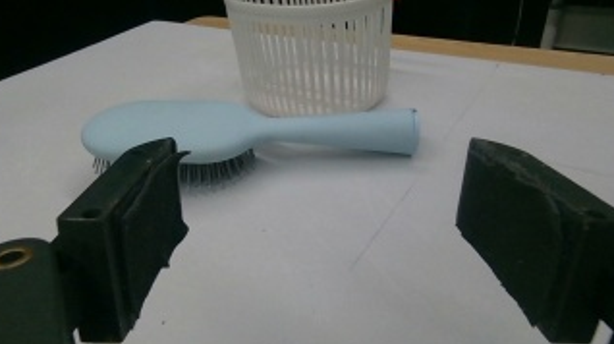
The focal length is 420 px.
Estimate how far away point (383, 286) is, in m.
0.20
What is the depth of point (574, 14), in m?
1.38
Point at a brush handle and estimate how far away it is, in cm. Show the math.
Pixel: (379, 130)
Opposite edges: (255, 131), (418, 131)
Apparent size = 418 − 255 = 163 px
Real size ≈ 10.3 cm
Depth = focal length × real size / apparent size = 420 × 10.3 / 163 = 26.5 cm
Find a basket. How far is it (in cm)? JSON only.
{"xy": [309, 18], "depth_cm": 27.5}
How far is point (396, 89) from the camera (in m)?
0.36
